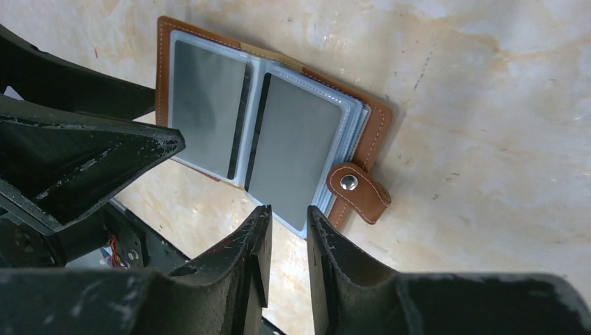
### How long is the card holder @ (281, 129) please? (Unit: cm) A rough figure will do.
16 cm.

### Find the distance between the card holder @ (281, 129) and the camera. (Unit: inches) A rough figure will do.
The depth is 7 in.

